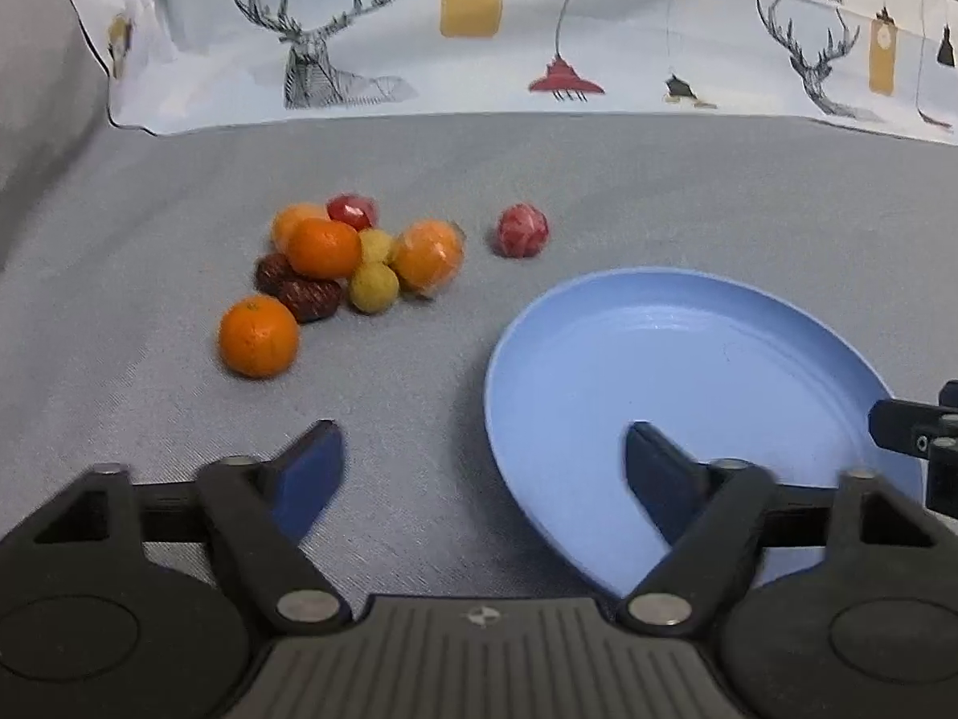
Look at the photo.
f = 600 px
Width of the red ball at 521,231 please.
1.3 inches

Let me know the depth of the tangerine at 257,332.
10.4 inches

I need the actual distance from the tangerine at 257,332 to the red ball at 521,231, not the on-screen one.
6.7 inches

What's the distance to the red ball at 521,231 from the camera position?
14.3 inches

